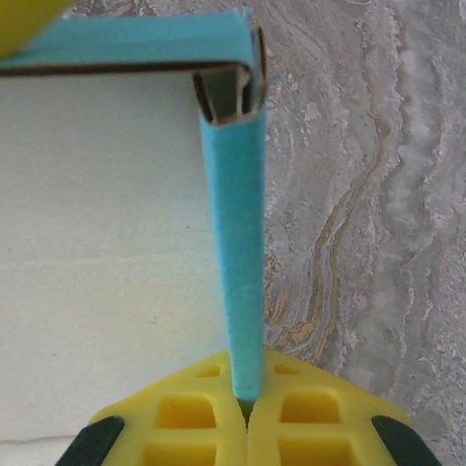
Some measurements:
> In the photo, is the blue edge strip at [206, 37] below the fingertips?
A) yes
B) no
B) no
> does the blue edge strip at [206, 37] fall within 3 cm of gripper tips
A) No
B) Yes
A) No
